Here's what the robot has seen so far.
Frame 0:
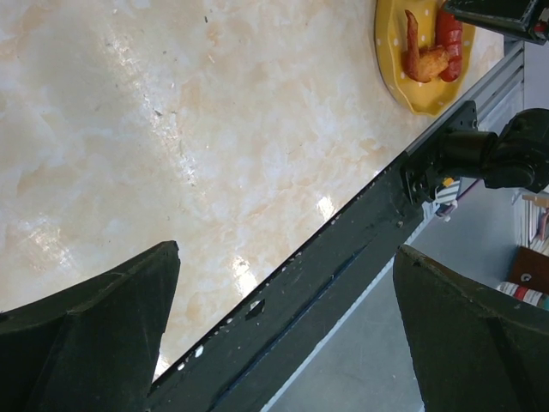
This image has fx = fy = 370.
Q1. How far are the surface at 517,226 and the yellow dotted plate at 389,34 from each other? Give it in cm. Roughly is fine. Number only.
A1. 64

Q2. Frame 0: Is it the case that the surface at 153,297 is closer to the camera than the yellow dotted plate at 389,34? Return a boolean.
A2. True

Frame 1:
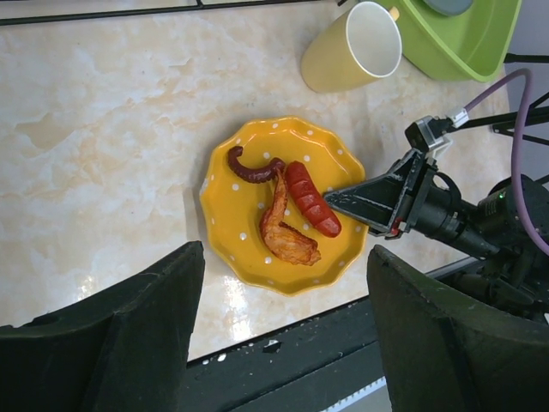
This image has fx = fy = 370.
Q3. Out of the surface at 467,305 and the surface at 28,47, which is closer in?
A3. surface at 467,305

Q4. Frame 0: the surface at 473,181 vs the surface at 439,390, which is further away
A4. surface at 473,181

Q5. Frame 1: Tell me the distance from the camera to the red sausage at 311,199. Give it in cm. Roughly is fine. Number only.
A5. 40

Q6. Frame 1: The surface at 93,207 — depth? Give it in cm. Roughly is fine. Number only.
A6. 35

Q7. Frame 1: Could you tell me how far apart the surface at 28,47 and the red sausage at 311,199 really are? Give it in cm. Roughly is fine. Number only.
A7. 29

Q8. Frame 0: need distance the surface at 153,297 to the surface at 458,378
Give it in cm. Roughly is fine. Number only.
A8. 9

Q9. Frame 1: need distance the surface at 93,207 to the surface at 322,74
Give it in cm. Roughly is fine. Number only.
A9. 29

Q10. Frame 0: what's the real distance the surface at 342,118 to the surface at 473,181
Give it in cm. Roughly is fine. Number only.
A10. 35

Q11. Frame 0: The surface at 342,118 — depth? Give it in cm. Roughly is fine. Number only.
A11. 38

